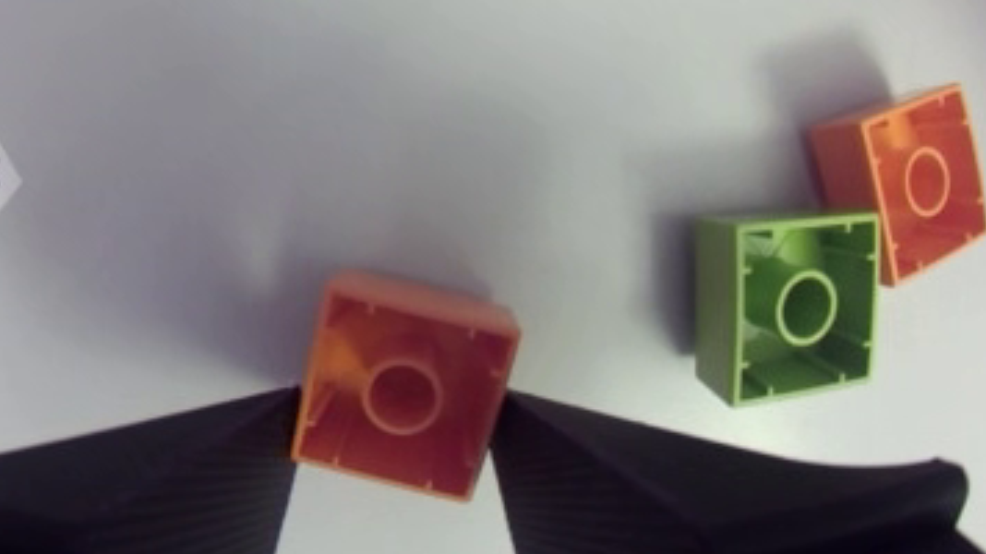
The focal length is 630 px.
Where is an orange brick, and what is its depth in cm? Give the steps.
Position in the image: (414, 342)
Edge pixels: (310, 360), (498, 407)
Span in pixels = sqrt((498 - 310)^2 + (407 - 360)^2) = 194 px
Actual span ≈ 3.2 cm
Depth = focal length * actual span / span in pixels = 630 * 3.2 / 194 = 10.4 cm
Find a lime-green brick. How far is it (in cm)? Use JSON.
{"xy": [782, 267], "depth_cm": 9.6}
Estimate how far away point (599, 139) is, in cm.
11.4
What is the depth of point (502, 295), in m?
0.118
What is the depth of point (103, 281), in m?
0.125
